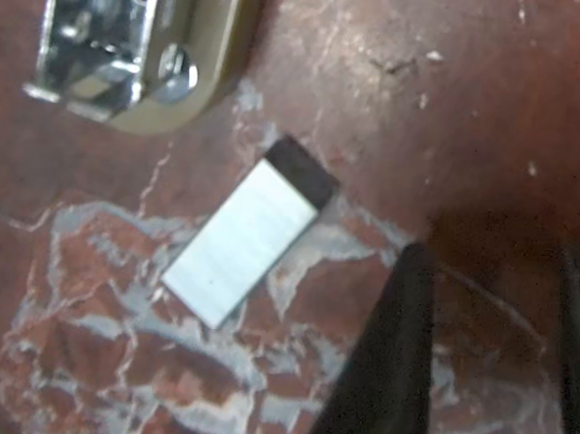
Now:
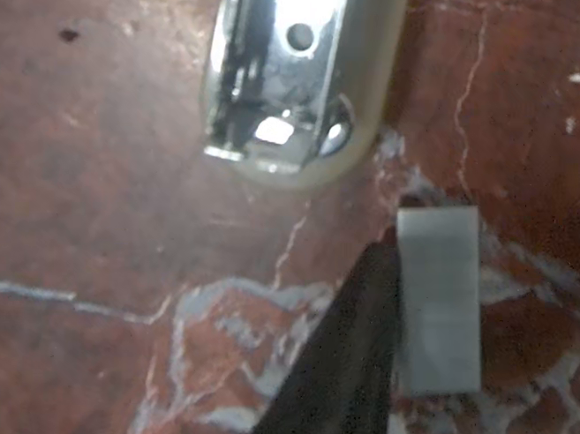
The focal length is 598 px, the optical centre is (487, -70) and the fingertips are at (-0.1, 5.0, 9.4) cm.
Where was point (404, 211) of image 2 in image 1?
[262, 163]
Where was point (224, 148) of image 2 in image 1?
[46, 87]
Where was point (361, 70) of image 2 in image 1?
[208, 23]
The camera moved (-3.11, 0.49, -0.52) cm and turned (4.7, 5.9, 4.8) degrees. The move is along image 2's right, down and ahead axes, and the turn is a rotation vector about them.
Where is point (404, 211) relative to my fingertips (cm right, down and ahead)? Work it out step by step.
In image 1: (262, 163)
Lens distortion: small
Without the rotation = (262, 163) rotated by (-4.7, -5.9, -4.8) degrees = (203, 256)
Parallax in x = 203 − 404 = -201 px
Pixels from centre = 203 − 487 = -284 px
Depth = (focal length × move right − pixels from centre × move ahead) ÷ parallax = (598 × (-3.11) − (-284) × (-0.52)) ÷ (-201) = (-1859.78 − 147.68) ÷ (-201) = -2007.46 ÷ (-201) = 10.0 cm
Right of the camera ≈ -1.4 cm
Down from the camera ≈ 4.4 cm
From the fingertips = (right, down, depth) − fingertips = (-1.4, 4.4, 10.0) − (-0.1, 5.0, 9.4) = (-1.3, -0.6, 0.6) cm
Between the fingers? maybe
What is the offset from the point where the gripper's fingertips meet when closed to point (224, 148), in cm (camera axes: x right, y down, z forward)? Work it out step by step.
In image 1: (46, 87)
Lens distortion: small
Without the rotation = (46, 87) rotated by (-4.7, -5.9, -4.8) degrees = (-54, 201)
Parallax in x = -54 − 224 = -278 px
Pixels from centre = -54 − 487 = -541 px
Depth = (focal length × move right − pixels from centre × move ahead) ÷ parallax = (598 × (-3.11) − (-541) × (-0.52)) ÷ (-278) = (-1859.78 − 281.32) ÷ (-278) = -2141.1 ÷ (-278) = 7.7 cm
Right of the camera ≈ -3.4 cm
Down from the camera ≈ 2.6 cm
From the fingertips = (right, down, depth) − fingertips = (-3.4, 2.6, 7.7) − (-0.1, 5.0, 9.4) = (-3.3, -2.4, -1.7) cm
Between the fingers? no
